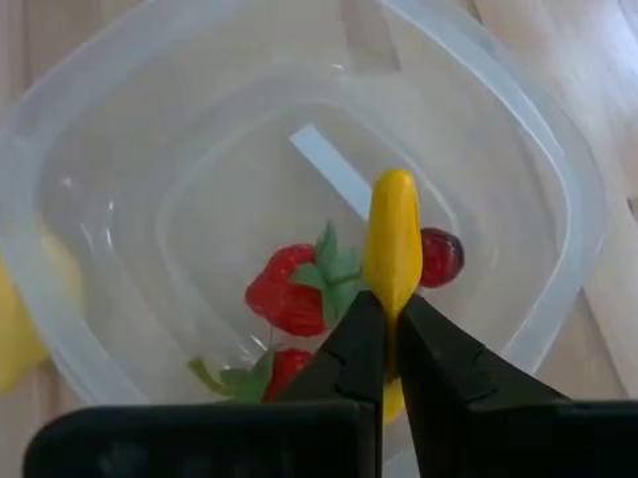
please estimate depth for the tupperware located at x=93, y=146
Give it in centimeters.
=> 17
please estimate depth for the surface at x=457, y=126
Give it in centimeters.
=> 19
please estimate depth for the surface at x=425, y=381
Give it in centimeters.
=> 7
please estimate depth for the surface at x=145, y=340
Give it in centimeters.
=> 17
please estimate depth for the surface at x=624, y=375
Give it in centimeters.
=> 17
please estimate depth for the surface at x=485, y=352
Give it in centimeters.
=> 7
